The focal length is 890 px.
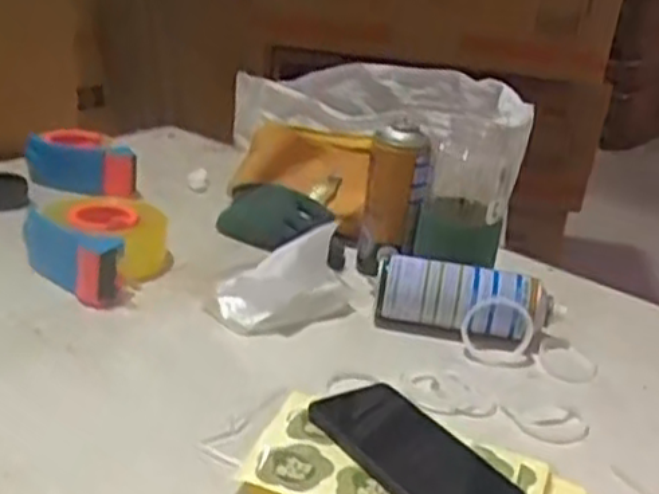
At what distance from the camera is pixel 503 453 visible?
0.68 metres

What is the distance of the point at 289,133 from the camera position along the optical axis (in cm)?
116.7

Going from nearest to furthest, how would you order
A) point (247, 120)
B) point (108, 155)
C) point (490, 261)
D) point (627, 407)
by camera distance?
point (627, 407), point (490, 261), point (108, 155), point (247, 120)

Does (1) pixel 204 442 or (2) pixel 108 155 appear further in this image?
(2) pixel 108 155

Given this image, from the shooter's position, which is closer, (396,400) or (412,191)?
(396,400)

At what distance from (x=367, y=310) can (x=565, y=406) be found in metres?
0.22

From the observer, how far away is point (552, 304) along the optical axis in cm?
88.1

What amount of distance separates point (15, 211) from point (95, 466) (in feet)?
1.68

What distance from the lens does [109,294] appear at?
0.88 metres

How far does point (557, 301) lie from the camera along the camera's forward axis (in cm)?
90.0

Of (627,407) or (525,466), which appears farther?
(627,407)

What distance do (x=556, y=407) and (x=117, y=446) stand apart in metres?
0.38

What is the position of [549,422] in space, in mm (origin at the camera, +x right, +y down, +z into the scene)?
(190, 151, 767)

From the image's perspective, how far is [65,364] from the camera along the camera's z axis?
2.548 feet

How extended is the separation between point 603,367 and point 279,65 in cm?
147.4

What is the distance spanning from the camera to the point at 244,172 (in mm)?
1210

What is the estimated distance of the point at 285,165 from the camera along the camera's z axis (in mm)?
1187

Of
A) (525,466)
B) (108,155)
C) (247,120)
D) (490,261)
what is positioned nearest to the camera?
(525,466)

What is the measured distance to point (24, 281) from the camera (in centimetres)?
91.6

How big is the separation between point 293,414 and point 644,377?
36.5cm

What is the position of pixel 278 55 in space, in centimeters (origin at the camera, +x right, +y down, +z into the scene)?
(-12.4, -46.3, 214.9)

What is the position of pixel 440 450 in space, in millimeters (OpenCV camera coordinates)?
(81, 148, 646)

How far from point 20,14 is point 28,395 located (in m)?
0.88
